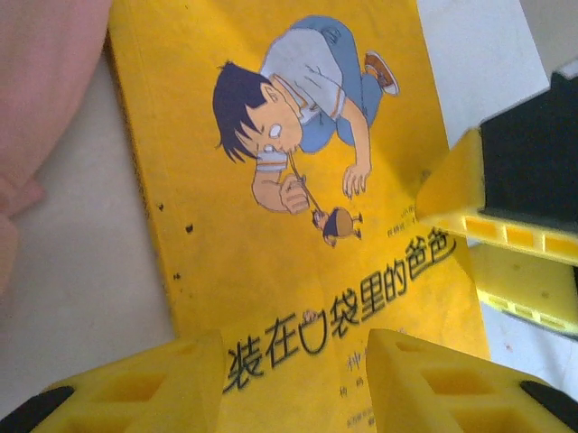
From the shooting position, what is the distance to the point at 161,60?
11.6cm

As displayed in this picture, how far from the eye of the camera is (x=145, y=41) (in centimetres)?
11.4

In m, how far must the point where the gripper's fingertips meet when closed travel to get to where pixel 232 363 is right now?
0.036

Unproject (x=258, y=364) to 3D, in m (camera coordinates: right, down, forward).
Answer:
(-0.011, 0.052, 0.123)

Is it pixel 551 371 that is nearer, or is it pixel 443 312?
pixel 443 312

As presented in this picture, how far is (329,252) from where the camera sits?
140 mm

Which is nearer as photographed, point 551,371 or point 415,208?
point 415,208

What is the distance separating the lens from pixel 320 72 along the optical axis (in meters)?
0.145

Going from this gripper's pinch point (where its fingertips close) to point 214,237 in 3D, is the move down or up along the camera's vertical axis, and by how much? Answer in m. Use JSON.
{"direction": "up", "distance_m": 0.028}

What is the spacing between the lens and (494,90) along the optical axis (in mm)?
241

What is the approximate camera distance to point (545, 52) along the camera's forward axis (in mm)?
296

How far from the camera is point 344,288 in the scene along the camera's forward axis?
141 millimetres

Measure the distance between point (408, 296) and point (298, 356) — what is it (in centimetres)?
5.9

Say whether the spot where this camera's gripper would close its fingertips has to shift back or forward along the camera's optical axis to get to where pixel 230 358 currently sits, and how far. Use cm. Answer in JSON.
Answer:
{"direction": "forward", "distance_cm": 2.5}

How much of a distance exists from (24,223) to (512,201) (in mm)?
143

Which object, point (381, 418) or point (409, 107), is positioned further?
point (409, 107)

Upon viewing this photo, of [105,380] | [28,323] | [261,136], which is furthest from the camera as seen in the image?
[261,136]

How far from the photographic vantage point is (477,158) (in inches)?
4.64

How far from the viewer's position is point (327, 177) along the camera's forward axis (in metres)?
0.143

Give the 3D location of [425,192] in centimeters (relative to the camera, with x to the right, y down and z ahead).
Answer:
(5.6, -1.0, 14.5)

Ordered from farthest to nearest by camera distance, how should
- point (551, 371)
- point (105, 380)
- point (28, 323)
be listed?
point (551, 371) > point (28, 323) > point (105, 380)

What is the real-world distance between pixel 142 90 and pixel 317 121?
0.066 meters

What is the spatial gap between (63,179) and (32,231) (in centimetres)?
1.7

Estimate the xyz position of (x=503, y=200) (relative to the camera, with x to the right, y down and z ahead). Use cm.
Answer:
(6.5, -0.5, 10.7)

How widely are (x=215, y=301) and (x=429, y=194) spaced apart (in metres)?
0.091

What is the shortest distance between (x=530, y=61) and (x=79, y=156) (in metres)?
0.317

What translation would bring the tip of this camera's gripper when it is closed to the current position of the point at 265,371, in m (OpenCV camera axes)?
(-0.010, 0.019, 0.030)
